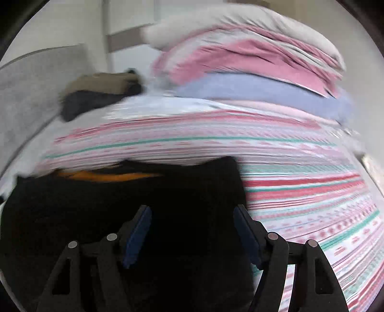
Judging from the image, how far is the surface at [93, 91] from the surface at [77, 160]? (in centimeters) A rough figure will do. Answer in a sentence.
The surface at [93, 91] and the surface at [77, 160] are 53 cm apart.
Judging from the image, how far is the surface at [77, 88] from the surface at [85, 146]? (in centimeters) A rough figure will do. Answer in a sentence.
The surface at [77, 88] and the surface at [85, 146] are 54 cm apart.
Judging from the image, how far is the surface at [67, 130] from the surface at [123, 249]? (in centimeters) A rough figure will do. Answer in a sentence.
The surface at [67, 130] and the surface at [123, 249] are 79 cm apart.
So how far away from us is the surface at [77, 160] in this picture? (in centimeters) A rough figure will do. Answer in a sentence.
The estimated depth of the surface at [77, 160] from the camera is 39 cm.
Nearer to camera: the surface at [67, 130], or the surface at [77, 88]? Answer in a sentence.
In this photo, of the surface at [67, 130] and the surface at [77, 88], the one closer to the camera is the surface at [67, 130].
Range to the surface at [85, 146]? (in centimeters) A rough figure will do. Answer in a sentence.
Seen from the camera, the surface at [85, 146] lies at a depth of 45 cm.
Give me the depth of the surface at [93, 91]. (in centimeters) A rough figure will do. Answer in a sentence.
The camera's distance to the surface at [93, 91] comes out to 66 cm.
